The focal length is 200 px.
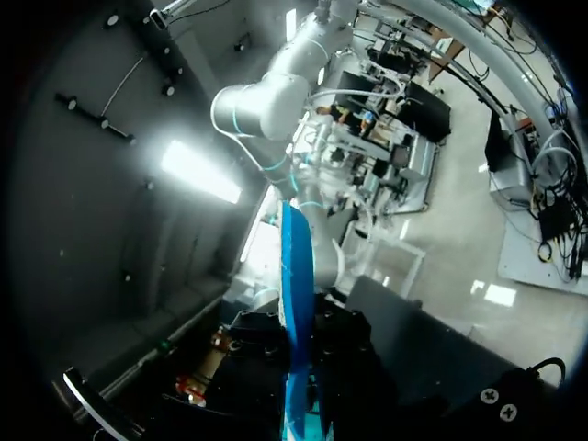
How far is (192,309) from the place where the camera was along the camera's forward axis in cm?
383.3

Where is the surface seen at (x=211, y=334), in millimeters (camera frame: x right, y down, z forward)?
(-2502, 3095, 4490)

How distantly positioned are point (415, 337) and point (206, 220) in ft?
14.367

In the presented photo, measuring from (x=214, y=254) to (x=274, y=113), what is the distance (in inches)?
209.93

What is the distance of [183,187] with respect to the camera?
2859 mm

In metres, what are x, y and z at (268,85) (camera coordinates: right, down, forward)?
(-0.057, -0.258, 0.287)

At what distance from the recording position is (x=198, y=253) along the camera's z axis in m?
4.150

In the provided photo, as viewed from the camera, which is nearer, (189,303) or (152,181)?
(152,181)

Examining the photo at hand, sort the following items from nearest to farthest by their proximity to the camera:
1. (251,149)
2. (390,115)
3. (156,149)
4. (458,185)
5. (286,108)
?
(286,108), (251,149), (458,185), (390,115), (156,149)

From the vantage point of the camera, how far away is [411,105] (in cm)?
130.7

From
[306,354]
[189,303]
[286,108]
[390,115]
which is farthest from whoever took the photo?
[189,303]

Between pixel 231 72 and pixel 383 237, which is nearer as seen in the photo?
pixel 383 237

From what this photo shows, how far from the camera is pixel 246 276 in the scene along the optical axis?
5.306 m

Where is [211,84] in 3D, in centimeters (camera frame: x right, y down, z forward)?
(-117.0, -188.8, 187.3)

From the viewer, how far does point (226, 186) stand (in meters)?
2.960

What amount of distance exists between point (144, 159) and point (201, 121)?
3.632ft

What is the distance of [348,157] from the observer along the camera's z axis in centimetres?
353.0

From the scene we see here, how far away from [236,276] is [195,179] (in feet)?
12.494

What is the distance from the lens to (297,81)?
30.1 cm

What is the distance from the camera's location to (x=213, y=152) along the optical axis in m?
3.134

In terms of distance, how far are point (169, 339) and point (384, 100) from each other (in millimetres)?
5466

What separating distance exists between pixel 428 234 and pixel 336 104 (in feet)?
5.529

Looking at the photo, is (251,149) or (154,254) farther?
(154,254)
